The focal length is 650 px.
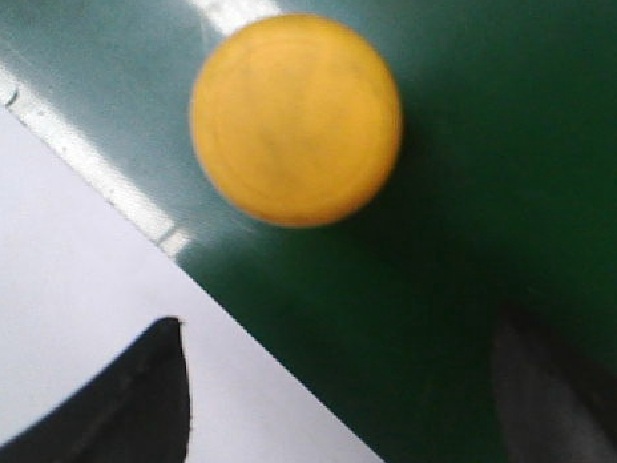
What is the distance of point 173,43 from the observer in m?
0.190

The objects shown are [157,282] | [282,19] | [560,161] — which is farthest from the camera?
[157,282]

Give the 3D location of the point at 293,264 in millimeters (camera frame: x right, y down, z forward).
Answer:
(-5, 10, 201)

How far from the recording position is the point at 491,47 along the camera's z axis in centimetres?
18.5

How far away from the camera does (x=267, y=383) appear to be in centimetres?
28.3

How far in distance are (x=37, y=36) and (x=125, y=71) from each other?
0.026 metres

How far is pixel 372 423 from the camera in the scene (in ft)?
0.683

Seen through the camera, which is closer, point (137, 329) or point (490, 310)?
point (490, 310)

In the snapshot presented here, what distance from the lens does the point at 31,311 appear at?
0.279m

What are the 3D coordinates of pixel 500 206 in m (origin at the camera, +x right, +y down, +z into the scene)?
(0.058, -0.007, 0.193)

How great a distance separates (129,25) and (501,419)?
14.6cm

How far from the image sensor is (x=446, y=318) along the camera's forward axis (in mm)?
200

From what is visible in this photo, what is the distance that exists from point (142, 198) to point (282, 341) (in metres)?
0.061

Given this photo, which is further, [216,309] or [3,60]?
[216,309]

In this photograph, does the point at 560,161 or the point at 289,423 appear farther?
the point at 289,423

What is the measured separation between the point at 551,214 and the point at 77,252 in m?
0.186

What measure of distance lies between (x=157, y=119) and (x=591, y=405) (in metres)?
0.149

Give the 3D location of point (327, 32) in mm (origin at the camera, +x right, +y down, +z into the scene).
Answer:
(3, -35, 114)

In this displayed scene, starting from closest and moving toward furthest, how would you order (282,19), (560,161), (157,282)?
(282,19) → (560,161) → (157,282)

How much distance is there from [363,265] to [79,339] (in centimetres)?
14.3

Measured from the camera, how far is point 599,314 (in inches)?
7.75

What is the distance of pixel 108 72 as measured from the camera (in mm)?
191

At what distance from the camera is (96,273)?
0.906ft
